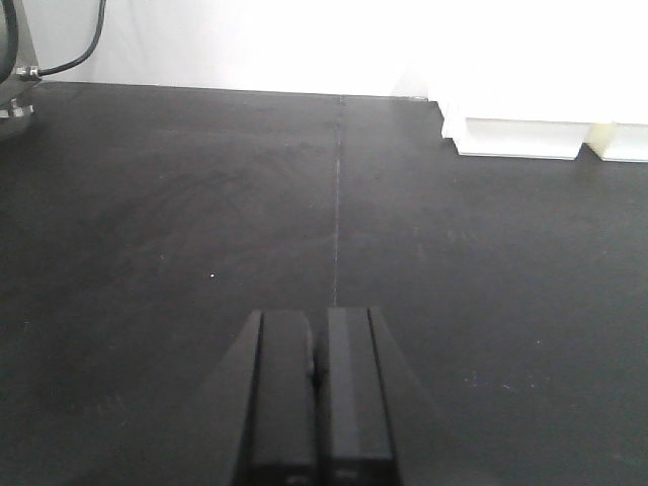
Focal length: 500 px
[INFO] closer to viewer the point at (373, 34) vs the point at (630, 183): the point at (630, 183)
[INFO] depth reading for the point at (467, 178): 20.3 inches
[INFO] proximity winner the point at (161, 149) vs the point at (129, 191): the point at (129, 191)
[INFO] viewer distance to the point at (159, 254): 15.6 inches
[INFO] distance camera to the point at (41, 93): 27.8 inches
[INFO] the point at (161, 149) to the point at (467, 178) dist: 13.1 inches
[INFO] point-to-point distance the point at (373, 34)–the point at (630, 183): 14.9 inches
